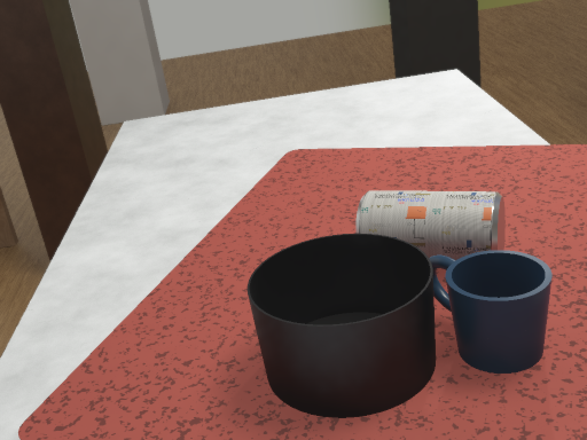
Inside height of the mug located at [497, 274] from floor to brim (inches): 2.2 inches
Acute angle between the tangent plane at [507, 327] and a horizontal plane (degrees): 85°
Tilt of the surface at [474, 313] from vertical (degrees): 5°
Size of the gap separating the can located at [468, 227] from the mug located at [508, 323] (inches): 1.8 inches
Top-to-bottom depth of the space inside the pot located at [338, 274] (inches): 2.8 inches
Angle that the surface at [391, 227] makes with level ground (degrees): 64°
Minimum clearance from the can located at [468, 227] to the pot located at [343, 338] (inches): 2.5 inches
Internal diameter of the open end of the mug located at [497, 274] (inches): 2.5 inches
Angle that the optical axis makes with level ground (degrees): 24°
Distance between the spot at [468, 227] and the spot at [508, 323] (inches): 5.5 inches
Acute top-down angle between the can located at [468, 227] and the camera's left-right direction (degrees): 21°
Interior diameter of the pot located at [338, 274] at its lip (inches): 5.0 inches
